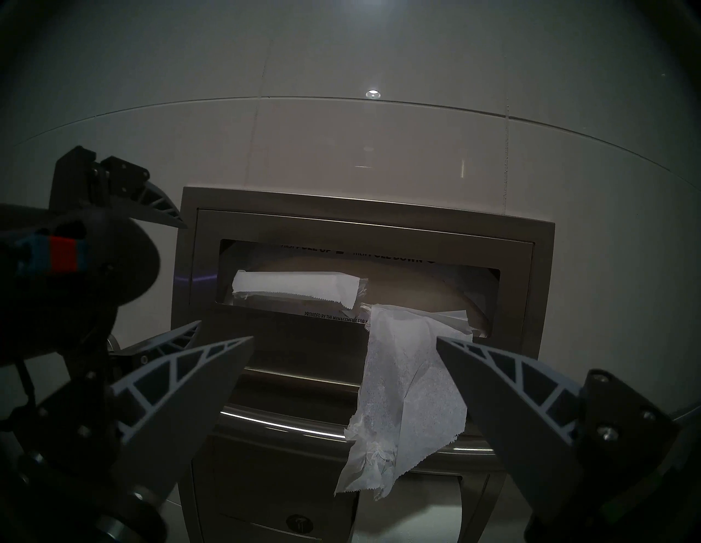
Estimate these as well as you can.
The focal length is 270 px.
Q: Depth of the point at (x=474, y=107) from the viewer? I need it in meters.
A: Approximately 0.281 m.
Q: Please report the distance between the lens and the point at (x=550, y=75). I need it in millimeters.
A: 270 mm.
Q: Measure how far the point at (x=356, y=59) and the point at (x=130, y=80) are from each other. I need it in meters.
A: It's about 0.353 m.
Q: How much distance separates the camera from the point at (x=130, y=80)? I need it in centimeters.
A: That's 32.7 cm.
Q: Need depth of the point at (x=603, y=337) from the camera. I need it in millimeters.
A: I'd estimate 270 mm.
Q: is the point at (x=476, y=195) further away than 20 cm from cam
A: Yes.
